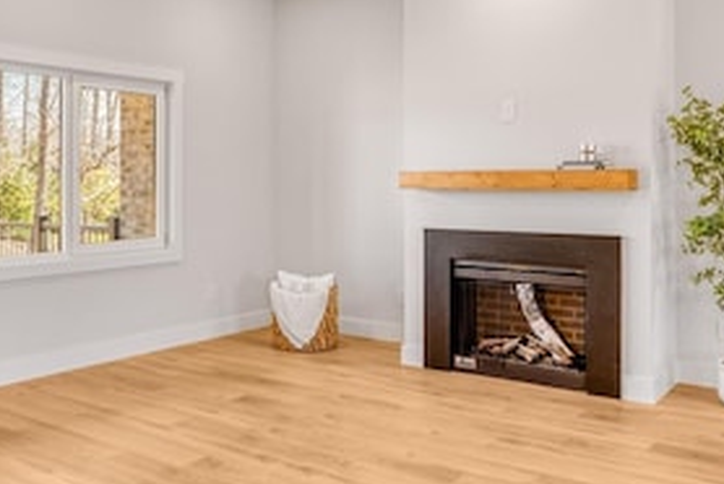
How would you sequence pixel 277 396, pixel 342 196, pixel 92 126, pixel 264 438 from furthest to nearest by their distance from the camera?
pixel 342 196 → pixel 92 126 → pixel 277 396 → pixel 264 438

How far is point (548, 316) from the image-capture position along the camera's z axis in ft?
16.3

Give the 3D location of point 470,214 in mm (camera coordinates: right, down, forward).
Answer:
(691, -187, 5025)

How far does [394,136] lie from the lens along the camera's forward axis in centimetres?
605

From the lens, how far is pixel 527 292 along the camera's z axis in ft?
16.3

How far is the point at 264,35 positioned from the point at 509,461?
435cm

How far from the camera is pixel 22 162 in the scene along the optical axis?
489 cm

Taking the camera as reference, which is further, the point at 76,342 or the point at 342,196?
the point at 342,196

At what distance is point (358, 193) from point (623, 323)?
248 cm

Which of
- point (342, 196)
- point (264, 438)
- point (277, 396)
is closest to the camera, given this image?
point (264, 438)

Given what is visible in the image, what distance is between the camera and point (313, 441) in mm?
3735

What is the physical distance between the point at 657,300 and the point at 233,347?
2997mm

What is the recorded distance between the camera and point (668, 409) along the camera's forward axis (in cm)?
432

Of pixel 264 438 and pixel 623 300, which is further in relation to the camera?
pixel 623 300

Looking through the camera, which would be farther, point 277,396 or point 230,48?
point 230,48

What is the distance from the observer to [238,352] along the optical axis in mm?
5624

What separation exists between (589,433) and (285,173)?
363cm

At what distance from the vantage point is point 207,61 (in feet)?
19.5

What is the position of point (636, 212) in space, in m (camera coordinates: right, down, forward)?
(1.56, -0.18, 4.46)

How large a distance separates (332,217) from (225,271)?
0.99 meters

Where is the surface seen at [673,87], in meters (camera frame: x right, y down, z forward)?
(1.88, -0.95, 4.73)

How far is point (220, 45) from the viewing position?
239 inches

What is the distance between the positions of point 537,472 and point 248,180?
12.6 feet
